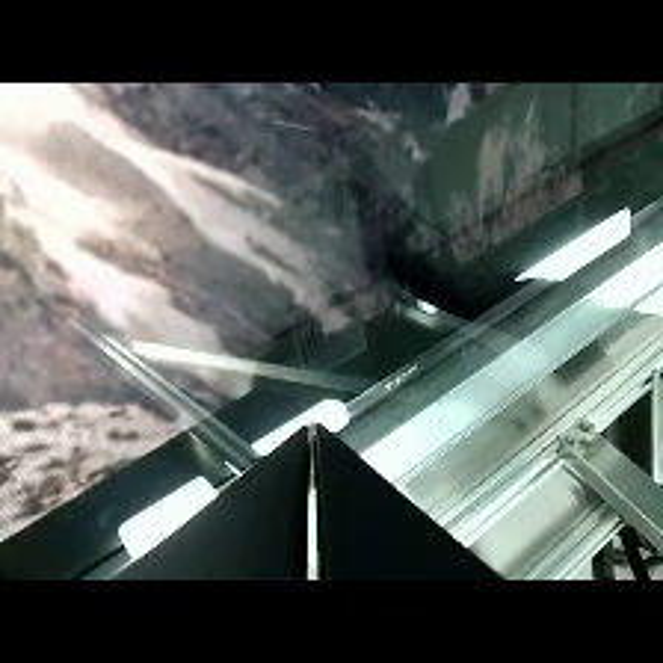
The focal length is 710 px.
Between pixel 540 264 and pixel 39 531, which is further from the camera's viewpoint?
pixel 540 264

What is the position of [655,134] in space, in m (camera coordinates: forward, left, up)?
(0.529, -0.258, 0.155)

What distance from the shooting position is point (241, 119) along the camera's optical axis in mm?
326

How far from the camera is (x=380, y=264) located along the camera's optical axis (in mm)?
409

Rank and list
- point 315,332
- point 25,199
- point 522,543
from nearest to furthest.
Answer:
point 25,199, point 315,332, point 522,543

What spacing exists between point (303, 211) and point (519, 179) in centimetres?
17.0

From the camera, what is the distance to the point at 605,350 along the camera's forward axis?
1.840 feet

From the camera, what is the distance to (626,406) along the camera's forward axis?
0.569 metres

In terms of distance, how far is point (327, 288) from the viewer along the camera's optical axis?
391 mm

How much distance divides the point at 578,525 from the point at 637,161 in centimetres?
28.7

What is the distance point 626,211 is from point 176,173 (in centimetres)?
37.3

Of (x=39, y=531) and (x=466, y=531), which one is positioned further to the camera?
(x=466, y=531)

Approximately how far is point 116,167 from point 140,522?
7.12 inches

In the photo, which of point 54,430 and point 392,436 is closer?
point 54,430

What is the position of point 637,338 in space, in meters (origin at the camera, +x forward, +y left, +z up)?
(0.586, -0.271, 0.003)

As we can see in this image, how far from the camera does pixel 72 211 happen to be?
294 millimetres

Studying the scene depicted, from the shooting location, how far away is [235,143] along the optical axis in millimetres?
328

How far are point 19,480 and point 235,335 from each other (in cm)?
12.2

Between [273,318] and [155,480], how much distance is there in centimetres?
10.4

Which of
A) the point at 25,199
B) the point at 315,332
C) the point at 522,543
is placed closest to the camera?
the point at 25,199

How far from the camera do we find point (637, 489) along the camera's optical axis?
0.477 meters

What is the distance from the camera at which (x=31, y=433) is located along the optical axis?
0.317 meters

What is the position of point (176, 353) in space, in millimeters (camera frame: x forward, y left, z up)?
(347, 65, -5)
